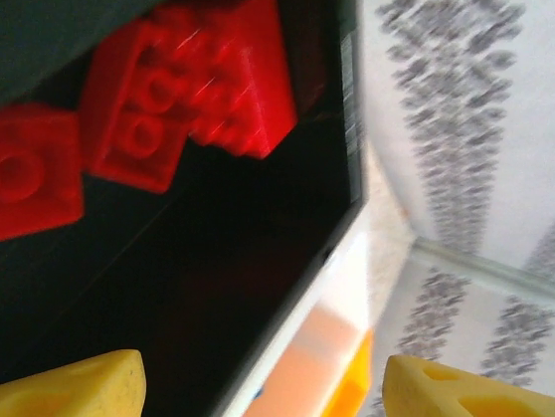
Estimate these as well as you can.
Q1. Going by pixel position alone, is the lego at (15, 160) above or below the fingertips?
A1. above

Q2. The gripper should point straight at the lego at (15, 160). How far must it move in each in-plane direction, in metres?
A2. 0.065 metres left and 0.044 metres up

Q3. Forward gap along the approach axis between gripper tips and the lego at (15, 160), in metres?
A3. 0.029 metres

